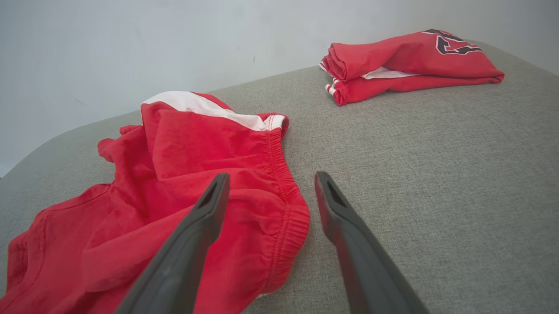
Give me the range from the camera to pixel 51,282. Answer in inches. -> 7.0 inches
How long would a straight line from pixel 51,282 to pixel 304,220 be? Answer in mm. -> 231 millimetres
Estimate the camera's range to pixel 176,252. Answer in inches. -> 2.5 inches
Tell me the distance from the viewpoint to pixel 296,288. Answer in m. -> 0.140 metres
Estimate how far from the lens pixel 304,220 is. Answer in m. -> 0.137 metres
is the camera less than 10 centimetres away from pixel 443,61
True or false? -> false
